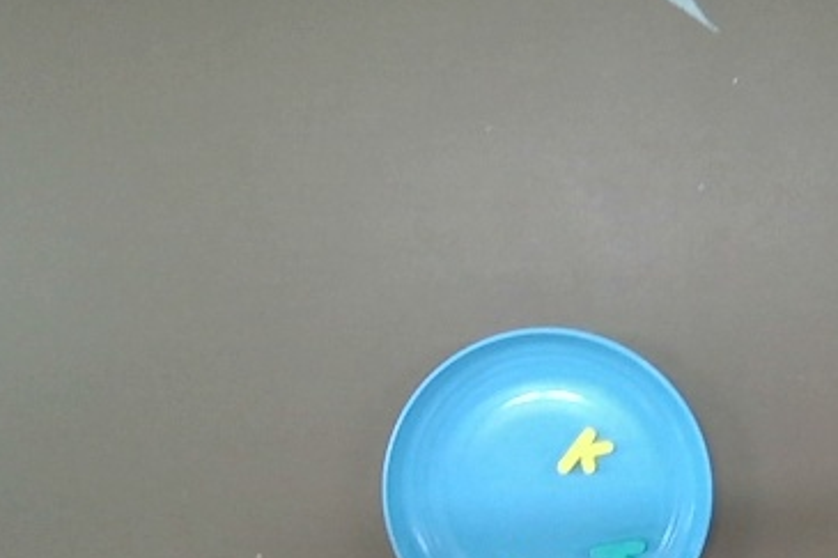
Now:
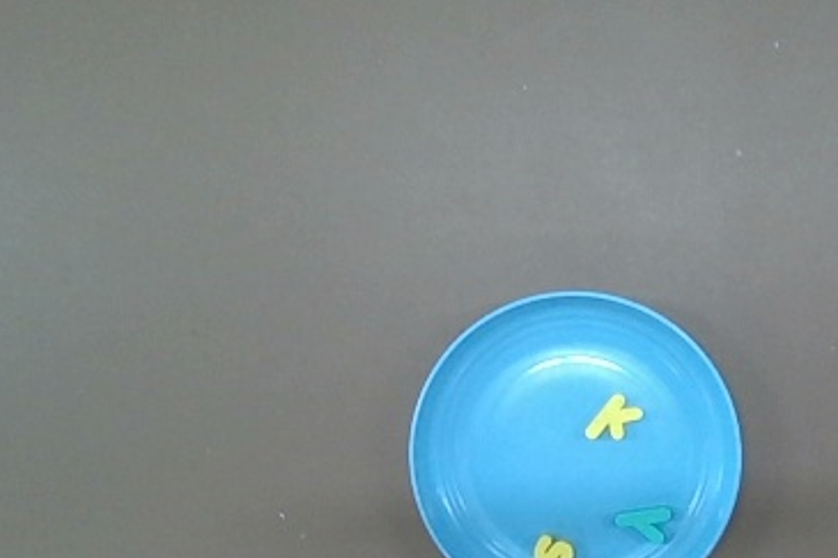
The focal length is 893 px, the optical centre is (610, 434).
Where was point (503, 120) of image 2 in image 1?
[468, 161]
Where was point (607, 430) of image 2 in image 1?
[578, 464]
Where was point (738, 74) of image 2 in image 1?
[698, 110]
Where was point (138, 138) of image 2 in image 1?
[109, 189]
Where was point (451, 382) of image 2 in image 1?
[422, 421]
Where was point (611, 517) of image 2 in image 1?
[586, 551]
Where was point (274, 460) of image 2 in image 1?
[250, 502]
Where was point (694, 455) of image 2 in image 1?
[666, 487]
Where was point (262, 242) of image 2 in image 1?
[233, 287]
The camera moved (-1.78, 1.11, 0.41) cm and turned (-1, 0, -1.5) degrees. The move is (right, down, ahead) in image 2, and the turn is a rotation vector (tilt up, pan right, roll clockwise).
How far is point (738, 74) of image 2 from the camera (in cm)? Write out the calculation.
In image 1: (698, 110)
Lens distortion: small
Corrected for the turn = (698, 110) rotated by (1, 0, 1.5) degrees = (707, 95)
Shift in x = 707 − 738 = -31 px
Pixels from centre = 707 − 610 = 97 px
Depth = (focal length × move right − pixels from centre × move ahead) ÷ shift = (893 × (-1.78) − 97 × 0.41) ÷ (-31) = (-1589.54 − 39.77) ÷ (-31) = -1629.31 ÷ (-31) = 52.6 cm
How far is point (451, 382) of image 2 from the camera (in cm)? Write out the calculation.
In image 1: (422, 421)
Lens distortion: small
Corrected for the turn = (422, 421) rotated by (1, 0, 1.5) degrees = (423, 400)
Shift in x = 423 − 451 = -28 px
Pixels from centre = 423 − 610 = -187 px
Depth = (focal length × move right − pixels from centre × move ahead) ÷ shift = (893 × (-1.78) − (-187) × 0.41) ÷ (-28) = (-1589.54 − (-76.67)) ÷ (-28) = -1512.87 ÷ (-28) = 54.0 cm
